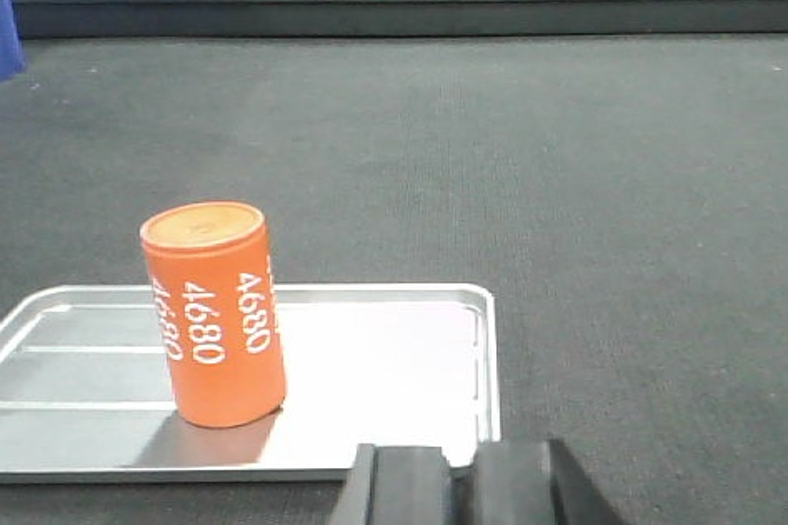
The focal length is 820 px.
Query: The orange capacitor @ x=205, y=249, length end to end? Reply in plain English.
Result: The span of the orange capacitor @ x=205, y=249 along its longest direction is 89 millimeters.
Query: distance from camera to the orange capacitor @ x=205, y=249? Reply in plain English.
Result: Along the camera's viewing axis, the orange capacitor @ x=205, y=249 is 304 millimeters out.
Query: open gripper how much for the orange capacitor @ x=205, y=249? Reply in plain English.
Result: The orange capacitor @ x=205, y=249 measures 44 millimeters across.
